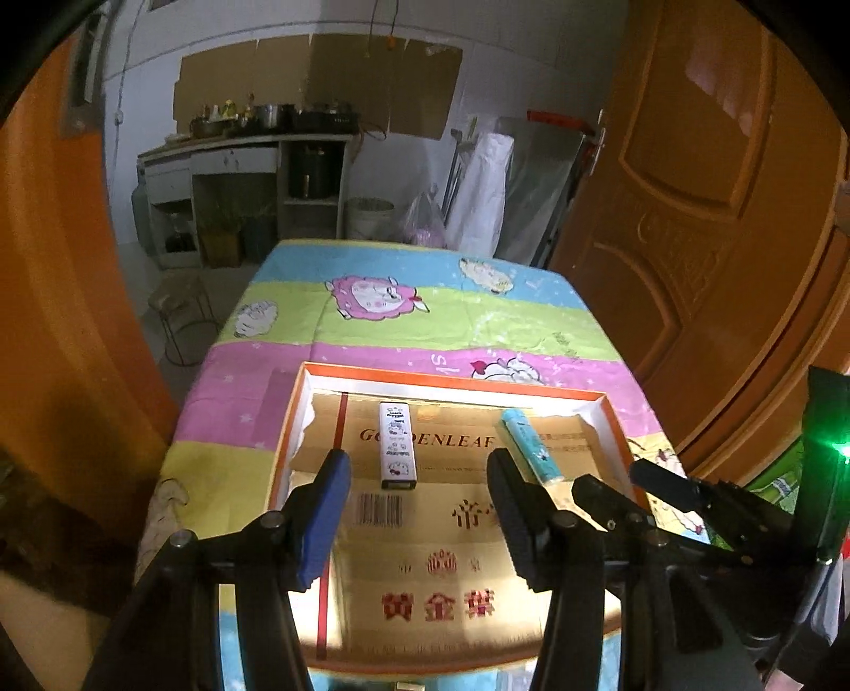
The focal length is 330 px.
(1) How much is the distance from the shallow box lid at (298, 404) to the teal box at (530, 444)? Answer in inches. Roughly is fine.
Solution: About 8 in, straight-line.
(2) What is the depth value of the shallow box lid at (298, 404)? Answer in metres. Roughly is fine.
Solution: Somewhere near 0.25 m.
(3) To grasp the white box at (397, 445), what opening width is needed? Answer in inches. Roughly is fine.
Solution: Around 1 in across.
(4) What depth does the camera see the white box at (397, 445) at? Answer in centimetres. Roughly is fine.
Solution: Its depth is about 24 cm.
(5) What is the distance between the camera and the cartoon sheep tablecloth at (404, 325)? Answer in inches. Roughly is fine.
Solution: Around 15 in.
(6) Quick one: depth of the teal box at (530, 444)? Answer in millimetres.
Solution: The teal box at (530, 444) sits about 264 mm away.
